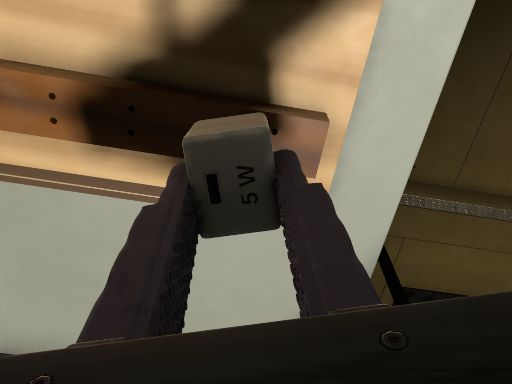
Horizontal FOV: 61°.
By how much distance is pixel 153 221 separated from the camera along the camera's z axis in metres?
0.15

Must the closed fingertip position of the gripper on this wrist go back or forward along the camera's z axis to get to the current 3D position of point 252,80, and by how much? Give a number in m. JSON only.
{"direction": "forward", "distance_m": 0.123}

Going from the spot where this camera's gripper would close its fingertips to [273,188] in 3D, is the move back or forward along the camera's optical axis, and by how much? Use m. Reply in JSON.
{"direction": "back", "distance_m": 0.029}

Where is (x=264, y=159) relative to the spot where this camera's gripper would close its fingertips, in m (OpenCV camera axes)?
(0.013, -0.007, -0.033)

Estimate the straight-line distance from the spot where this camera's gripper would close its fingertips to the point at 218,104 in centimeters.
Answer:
12.5

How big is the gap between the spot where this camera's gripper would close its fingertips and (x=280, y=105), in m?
0.15

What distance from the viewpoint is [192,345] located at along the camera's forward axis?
7.5 centimetres

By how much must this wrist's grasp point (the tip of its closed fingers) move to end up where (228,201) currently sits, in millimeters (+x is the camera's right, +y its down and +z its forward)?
(-2, 10, -28)

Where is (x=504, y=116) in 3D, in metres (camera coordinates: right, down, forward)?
(0.709, -0.215, 1.236)

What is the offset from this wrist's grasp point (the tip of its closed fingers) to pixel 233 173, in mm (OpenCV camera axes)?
(0, -2, -32)

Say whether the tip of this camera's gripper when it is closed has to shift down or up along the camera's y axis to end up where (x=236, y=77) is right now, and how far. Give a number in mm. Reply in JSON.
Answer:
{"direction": "up", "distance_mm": 81}

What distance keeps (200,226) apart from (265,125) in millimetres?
50

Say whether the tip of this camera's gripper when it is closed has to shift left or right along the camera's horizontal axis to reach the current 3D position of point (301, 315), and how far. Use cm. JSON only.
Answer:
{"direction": "right", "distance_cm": 2.2}

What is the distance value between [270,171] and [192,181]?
0.03 metres

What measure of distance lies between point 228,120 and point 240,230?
0.05 meters

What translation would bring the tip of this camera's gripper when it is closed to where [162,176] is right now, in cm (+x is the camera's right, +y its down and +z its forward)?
(-7.1, -0.7, 16.3)

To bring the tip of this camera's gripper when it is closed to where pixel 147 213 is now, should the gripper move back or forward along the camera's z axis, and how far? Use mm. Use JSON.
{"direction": "back", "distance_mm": 53}

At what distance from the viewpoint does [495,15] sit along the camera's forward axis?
110.7cm

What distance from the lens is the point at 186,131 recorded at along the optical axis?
32.8cm

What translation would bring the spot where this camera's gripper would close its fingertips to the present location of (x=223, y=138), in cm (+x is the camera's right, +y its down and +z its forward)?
(-0.4, -1.5, -3.6)
